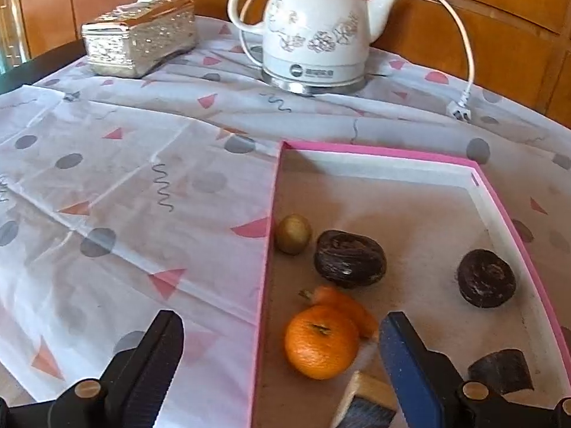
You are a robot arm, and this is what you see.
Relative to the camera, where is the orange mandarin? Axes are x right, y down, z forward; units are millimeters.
(20, 59, 167)

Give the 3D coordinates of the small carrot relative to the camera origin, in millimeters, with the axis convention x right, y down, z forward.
(37, 48, 200)

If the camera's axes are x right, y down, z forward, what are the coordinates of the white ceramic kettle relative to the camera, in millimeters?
(44, -236, 399)

